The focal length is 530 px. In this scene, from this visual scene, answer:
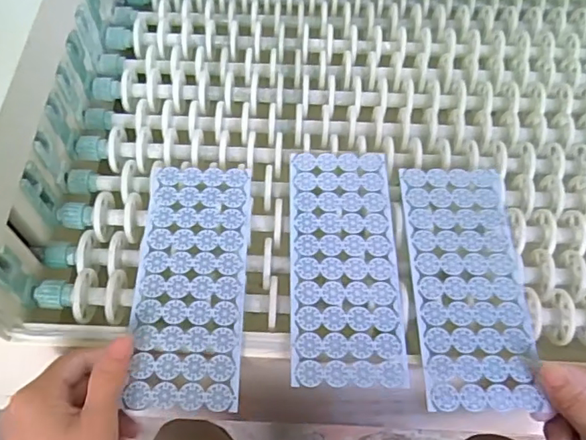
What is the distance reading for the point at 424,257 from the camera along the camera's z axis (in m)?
0.396

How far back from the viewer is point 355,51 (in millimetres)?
528

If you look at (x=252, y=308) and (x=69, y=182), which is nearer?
(x=252, y=308)

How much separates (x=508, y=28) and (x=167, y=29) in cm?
35.1

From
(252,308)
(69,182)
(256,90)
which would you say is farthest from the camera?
(256,90)

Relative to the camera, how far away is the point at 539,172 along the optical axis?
0.464 m

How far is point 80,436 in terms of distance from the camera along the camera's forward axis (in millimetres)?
302

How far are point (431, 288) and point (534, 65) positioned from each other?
0.928 ft

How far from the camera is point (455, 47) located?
53.2 centimetres

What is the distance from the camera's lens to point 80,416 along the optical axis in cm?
30.6

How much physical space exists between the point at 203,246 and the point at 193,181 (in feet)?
0.196

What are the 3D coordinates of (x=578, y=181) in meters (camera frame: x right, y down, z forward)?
(0.243, -0.033, 0.457)

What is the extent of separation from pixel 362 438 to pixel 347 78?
0.942 metres

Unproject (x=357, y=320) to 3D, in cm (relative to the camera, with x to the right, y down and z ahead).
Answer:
(4.6, 7.1, 37.1)

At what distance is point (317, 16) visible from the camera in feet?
1.818

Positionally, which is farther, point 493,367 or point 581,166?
point 581,166

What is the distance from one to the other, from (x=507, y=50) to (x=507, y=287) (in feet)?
0.881

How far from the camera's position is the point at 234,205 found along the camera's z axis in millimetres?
415

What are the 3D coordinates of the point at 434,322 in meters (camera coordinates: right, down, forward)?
(0.100, 0.072, 0.373)

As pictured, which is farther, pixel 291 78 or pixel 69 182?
pixel 291 78

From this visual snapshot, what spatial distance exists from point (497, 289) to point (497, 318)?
0.023 m

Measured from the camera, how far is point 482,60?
53.5 centimetres

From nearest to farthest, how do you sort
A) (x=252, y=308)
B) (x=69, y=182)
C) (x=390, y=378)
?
(x=390, y=378) → (x=252, y=308) → (x=69, y=182)
